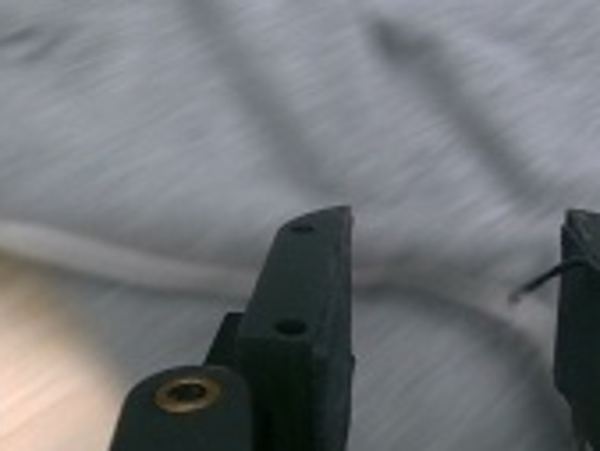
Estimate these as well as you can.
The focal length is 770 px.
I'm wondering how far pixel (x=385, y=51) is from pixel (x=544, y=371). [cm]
10.5
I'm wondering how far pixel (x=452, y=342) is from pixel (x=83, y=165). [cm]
10.5
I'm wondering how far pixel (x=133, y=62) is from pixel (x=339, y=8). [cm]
6.2
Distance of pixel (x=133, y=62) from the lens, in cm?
22.4
